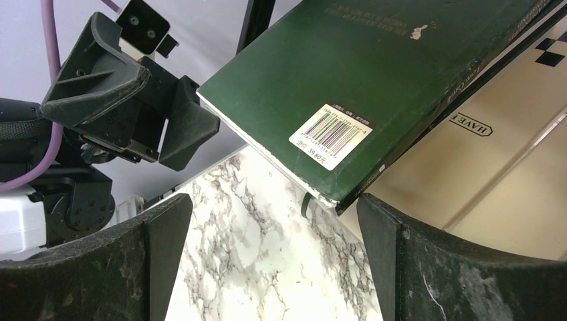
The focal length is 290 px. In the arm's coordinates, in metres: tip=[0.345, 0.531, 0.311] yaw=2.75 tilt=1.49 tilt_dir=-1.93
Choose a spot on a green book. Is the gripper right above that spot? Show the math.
Green book: at (331, 93)
Going straight down, the gripper lands at: (351, 297)
Gap right in the picture ≈ 0.037 m (measured in the arm's xy plane; from this camera angle, the point appears left of the landing spot)
Gap up in the picture ≈ 0.065 m
Picture right, in the arm's axes = (cos(yaw), sin(yaw)) = (cos(2.75), sin(2.75)) = (-0.924, 0.382)
Picture up, in the arm's axes = (-sin(yaw), cos(yaw)) = (-0.382, -0.924)
Move = gap right * picture right + gap up * picture up = 0.037 * (-0.924, 0.382) + 0.065 * (-0.382, -0.924) = (-0.059, -0.046) m
Goal = tip + move = (0.345, 0.531) + (-0.059, -0.046) = (0.286, 0.485) m
Length of the move = sqrt((-0.059)^2 + (-0.046)^2) = 0.075 m
Lined up (within 0.02 m)? 0.075 >= 0.02, so no
